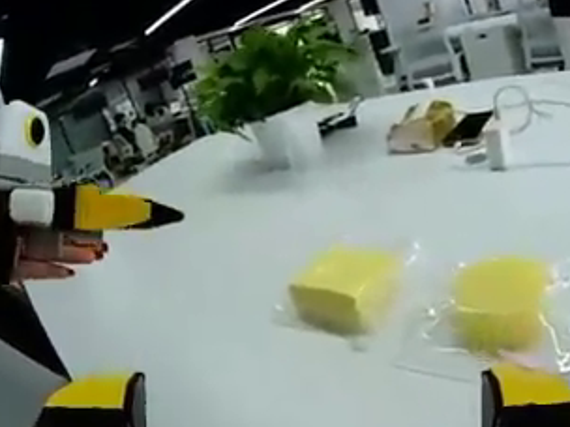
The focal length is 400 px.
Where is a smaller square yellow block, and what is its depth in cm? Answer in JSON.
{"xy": [344, 293], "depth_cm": 34.4}
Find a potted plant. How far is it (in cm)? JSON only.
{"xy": [261, 87], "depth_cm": 73.2}
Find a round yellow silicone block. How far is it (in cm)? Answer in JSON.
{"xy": [499, 293], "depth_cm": 27.1}
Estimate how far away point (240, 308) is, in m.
0.454
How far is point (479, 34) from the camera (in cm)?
280.0
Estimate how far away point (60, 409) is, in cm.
7.9
